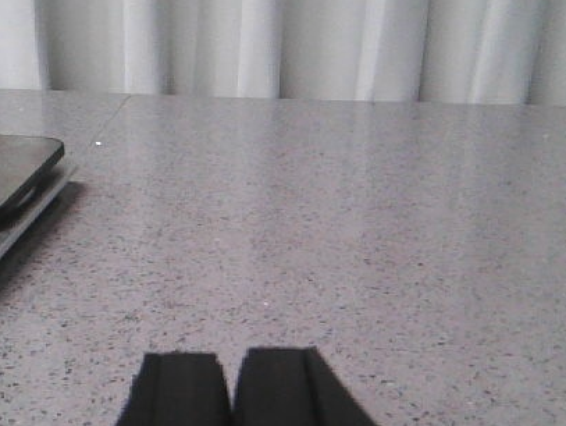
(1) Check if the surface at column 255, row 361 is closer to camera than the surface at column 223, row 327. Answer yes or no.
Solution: Yes.
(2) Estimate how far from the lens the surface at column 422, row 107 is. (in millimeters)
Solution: 770
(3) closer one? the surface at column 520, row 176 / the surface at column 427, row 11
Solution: surface at column 520, row 176
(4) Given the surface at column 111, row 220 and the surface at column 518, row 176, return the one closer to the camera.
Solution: surface at column 111, row 220
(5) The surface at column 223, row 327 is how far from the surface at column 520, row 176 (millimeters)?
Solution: 331
